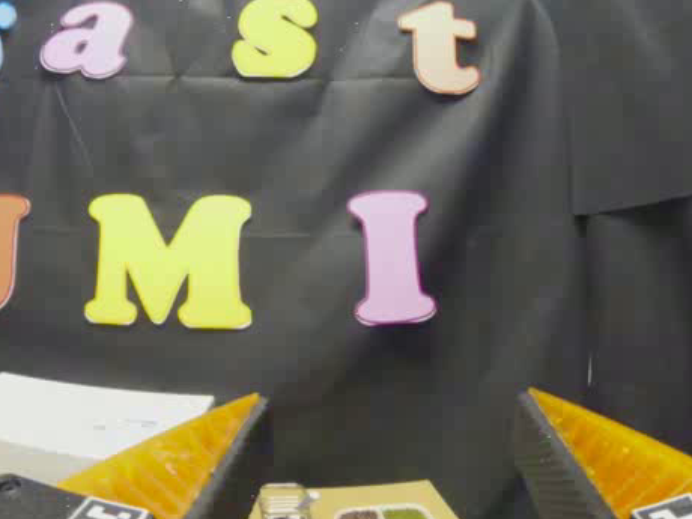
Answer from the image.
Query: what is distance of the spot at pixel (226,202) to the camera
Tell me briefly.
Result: Depth: 0.982 meters.
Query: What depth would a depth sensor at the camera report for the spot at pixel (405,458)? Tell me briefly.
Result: It's about 0.961 meters away.
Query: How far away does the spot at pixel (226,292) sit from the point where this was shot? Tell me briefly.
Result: It's roughly 0.966 meters from the lens.
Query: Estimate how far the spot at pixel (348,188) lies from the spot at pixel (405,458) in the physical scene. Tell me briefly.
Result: Best guess: 0.670 meters.
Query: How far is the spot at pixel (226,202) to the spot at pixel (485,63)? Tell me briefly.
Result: It comes to 0.710 meters.
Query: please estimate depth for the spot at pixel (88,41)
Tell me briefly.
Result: I'd estimate 0.909 meters.
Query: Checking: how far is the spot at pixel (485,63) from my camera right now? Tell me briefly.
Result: The spot at pixel (485,63) sits about 1.038 meters away.
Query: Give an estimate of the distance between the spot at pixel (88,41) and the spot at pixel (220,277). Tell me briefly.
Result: It's about 0.708 meters.
